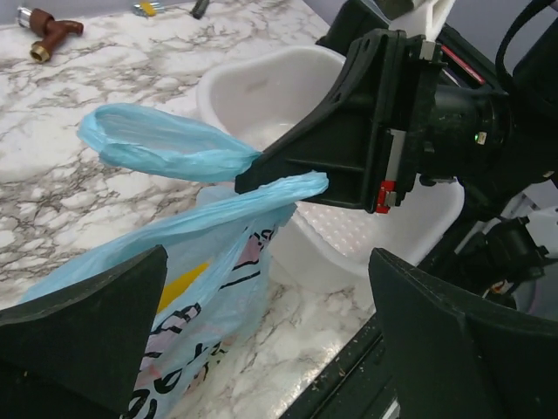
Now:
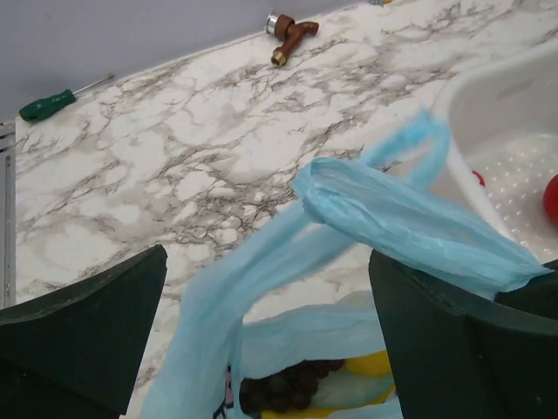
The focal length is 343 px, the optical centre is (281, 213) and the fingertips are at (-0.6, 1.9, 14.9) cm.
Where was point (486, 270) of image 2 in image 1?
[229, 163]
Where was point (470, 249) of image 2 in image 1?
[216, 152]
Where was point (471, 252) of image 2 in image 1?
[217, 154]
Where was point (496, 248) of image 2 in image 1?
[229, 144]
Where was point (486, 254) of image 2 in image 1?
[225, 151]
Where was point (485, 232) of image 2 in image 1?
[221, 133]
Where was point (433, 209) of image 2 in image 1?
[187, 128]
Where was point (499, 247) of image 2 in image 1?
[230, 144]
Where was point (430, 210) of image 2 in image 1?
[186, 129]
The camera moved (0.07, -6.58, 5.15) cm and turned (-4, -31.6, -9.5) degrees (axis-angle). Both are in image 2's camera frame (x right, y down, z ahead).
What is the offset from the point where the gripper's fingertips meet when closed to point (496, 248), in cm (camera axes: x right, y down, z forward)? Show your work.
Match in image 1: (229, 144)
Lens distortion: small
With the camera's turn undone = (229, 144) rotated by (4, 31.6, 9.5) degrees = (443, 120)
Shift in y = 120 - 248 = -128 px
Pixels from centre = 120 - 213 = -93 px
Depth = (focal length * move down - pixels from centre * move ahead) / shift = (343 * (-6.58) - (-93) * 5.15) / (-128) = (-2256.94 - (-478.95)) / (-128) = -1777.99 / (-128) = 13.9 cm
Right of the camera = (x - centre x) * depth / focal length = (496 - 281) * 13.9 / 343 = 8.7 cm
Down from the camera = (y - centre y) * depth / focal length = (248 - 213) * 13.9 / 343 = 1.4 cm
Offset = (right, down, depth) - fingertips = (8.7, 1.4, 13.9) - (-0.6, 1.9, 14.9) = (9.3, -0.5, -1.0) cm
Between the fingers? no
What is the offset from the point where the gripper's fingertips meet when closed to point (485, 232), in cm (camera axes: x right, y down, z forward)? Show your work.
Match in image 1: (221, 133)
Lens distortion: small
With the camera's turn undone = (221, 133) rotated by (4, 31.6, 9.5) degrees = (436, 107)
Shift in y = 107 - 232 = -125 px
Pixels from centre = 107 - 213 = -106 px
Depth = (focal length * move down - pixels from centre * move ahead) / shift = (343 * (-6.58) - (-106) * 5.15) / (-125) = (-2256.94 - (-545.9)) / (-125) = -1711.04 / (-125) = 13.7 cm
Right of the camera ~ 8.3 cm
Down from the camera ~ 0.8 cm
Offset = (right, down, depth) - fingertips = (8.3, 0.8, 13.7) - (-0.6, 1.9, 14.9) = (8.9, -1.1, -1.2) cm
Between the fingers? no
